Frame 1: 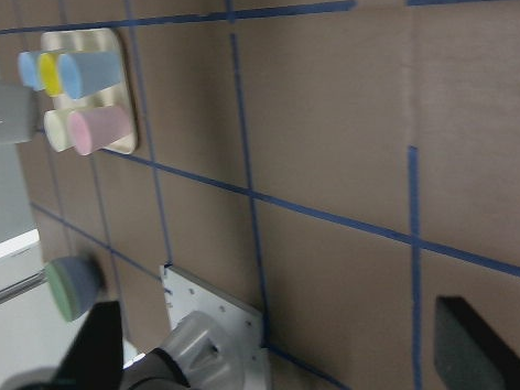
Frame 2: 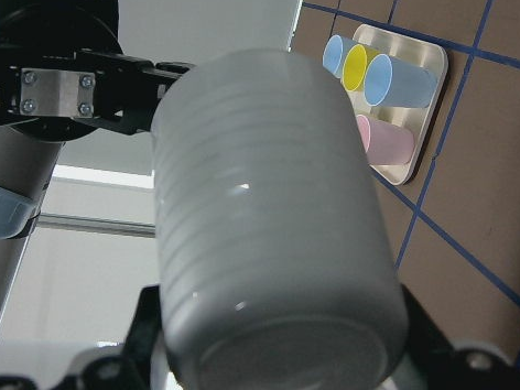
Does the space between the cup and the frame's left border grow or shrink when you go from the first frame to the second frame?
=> grow
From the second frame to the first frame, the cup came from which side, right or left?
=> right
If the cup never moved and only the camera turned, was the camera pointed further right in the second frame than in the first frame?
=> no
